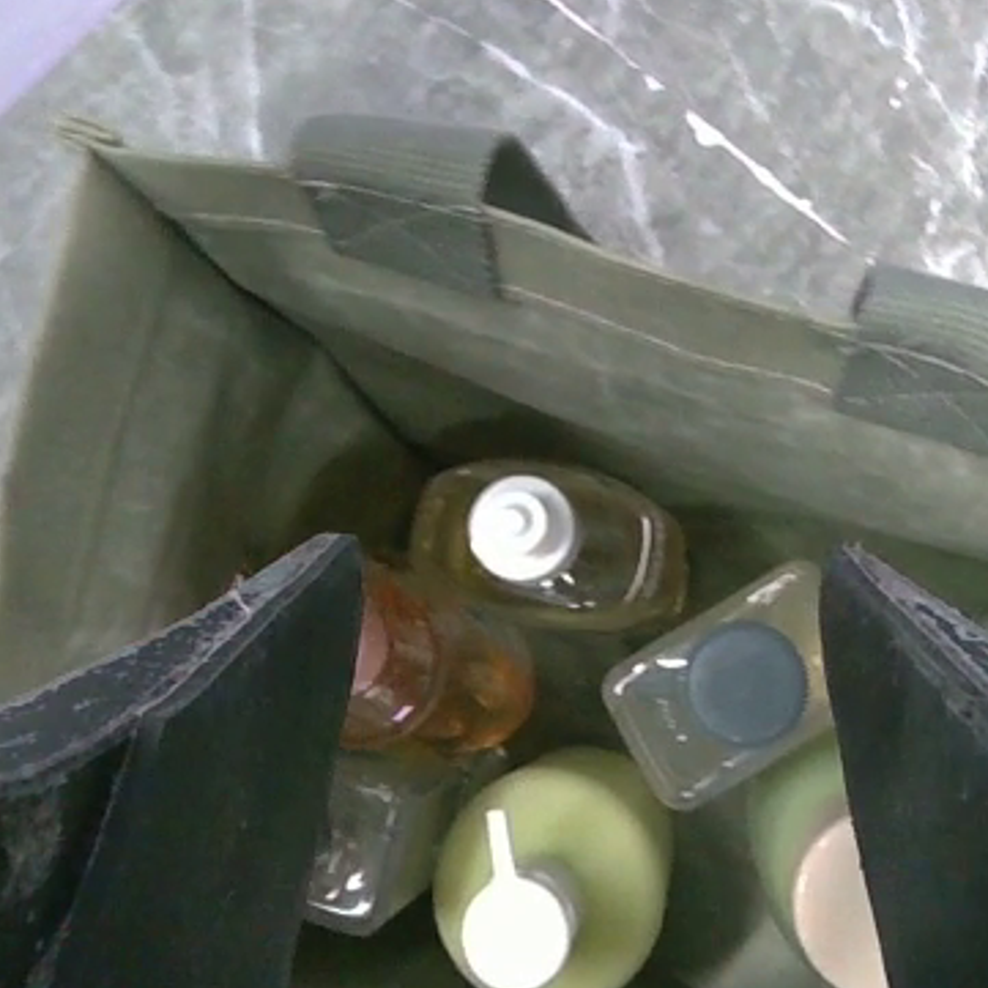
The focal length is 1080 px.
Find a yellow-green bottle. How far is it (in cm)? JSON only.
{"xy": [543, 543], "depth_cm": 30.3}
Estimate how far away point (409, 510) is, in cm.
44.8
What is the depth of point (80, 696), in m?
0.09
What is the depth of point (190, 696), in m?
0.09
